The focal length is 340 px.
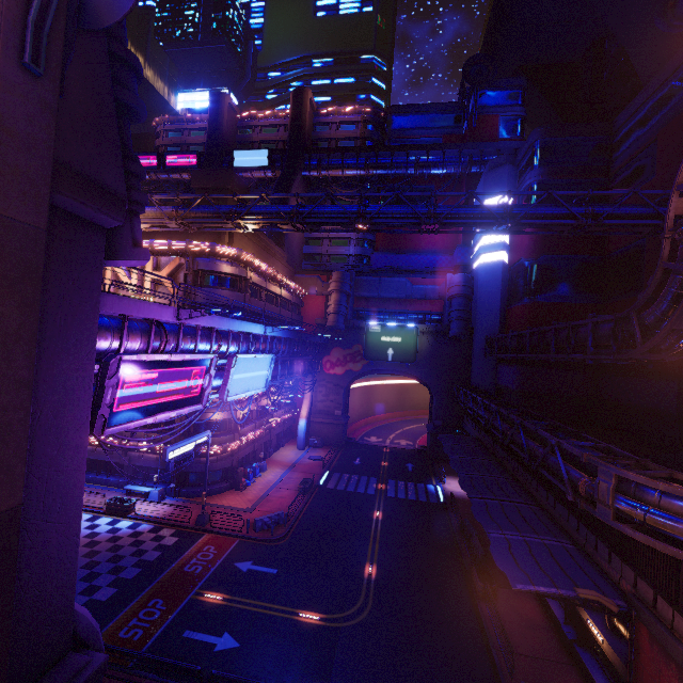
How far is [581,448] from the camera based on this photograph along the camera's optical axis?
16.8m

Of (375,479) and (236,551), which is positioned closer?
(236,551)

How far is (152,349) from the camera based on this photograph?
15.3 meters

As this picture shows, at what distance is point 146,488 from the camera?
3056 centimetres

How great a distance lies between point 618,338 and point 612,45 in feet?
226

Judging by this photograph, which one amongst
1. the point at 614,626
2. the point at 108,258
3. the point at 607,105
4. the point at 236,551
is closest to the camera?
the point at 108,258

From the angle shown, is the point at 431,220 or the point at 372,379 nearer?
the point at 431,220

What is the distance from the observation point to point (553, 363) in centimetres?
3725

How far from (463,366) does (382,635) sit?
35773 mm

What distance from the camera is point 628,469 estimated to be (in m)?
13.7

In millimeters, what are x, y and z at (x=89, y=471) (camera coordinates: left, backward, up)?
(24435, -33062, -12553)

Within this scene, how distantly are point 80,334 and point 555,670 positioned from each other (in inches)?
960

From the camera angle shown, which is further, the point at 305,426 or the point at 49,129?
the point at 305,426

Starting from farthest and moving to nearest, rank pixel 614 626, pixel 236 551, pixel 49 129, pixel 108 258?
pixel 236 551, pixel 614 626, pixel 108 258, pixel 49 129

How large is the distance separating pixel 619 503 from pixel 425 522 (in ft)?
65.9

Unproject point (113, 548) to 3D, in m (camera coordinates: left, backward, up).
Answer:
(15.49, -23.22, -14.04)

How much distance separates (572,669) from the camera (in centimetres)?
1611

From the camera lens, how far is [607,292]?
36.2m

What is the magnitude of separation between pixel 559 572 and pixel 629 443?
20195mm

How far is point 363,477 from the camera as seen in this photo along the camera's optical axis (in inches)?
1545

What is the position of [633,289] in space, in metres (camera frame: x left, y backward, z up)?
(-27.54, -32.22, 4.88)

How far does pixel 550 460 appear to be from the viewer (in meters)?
17.3

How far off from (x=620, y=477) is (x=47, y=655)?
66.1 feet
